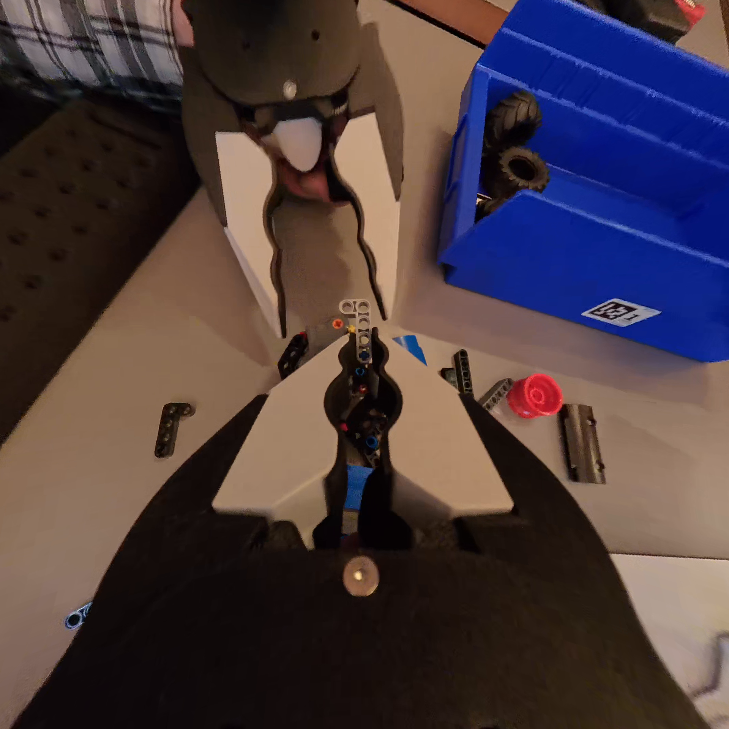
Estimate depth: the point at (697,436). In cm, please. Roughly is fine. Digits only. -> 26
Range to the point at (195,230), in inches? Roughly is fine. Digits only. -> 9
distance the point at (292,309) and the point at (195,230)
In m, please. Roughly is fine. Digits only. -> 0.09
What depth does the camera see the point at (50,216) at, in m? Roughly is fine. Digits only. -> 0.19
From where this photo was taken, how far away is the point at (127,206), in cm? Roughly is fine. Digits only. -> 20
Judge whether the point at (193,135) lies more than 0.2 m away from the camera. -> No.
